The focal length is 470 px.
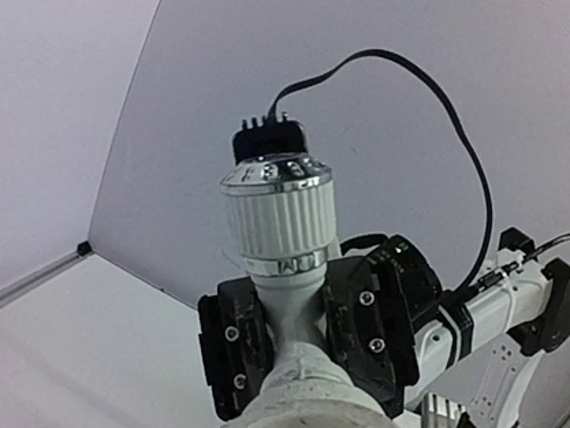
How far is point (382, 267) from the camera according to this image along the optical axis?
0.741 ft

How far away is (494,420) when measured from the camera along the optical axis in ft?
1.77

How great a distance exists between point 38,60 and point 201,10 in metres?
0.30

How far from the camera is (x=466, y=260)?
0.74 meters

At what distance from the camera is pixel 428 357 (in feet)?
1.10

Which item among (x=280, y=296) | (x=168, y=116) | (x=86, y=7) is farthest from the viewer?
(x=168, y=116)

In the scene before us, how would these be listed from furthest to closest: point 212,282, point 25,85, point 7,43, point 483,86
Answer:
point 212,282 → point 483,86 → point 25,85 → point 7,43

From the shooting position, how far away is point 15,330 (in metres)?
0.60

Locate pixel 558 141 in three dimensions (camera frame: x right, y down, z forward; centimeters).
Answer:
(43.6, -12.0, 65.2)

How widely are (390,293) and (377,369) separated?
0.155 feet

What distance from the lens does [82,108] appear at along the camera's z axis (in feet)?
2.37

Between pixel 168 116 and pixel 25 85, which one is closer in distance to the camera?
pixel 25 85

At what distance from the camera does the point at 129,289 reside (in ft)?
2.69

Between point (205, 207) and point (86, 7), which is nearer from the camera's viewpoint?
point (86, 7)

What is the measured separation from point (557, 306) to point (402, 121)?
41.1 cm

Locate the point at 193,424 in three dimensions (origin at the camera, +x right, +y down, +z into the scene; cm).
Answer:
(-13.1, 28.9, 59.2)

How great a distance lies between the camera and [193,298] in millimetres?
872

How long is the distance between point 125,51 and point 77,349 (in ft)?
1.64

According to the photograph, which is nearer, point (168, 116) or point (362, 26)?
point (362, 26)

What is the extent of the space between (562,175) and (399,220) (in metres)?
0.29

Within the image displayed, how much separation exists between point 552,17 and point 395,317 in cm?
64.5

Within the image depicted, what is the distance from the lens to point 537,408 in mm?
766

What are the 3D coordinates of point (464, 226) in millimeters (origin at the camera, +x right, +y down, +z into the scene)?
(294, 20, 728)
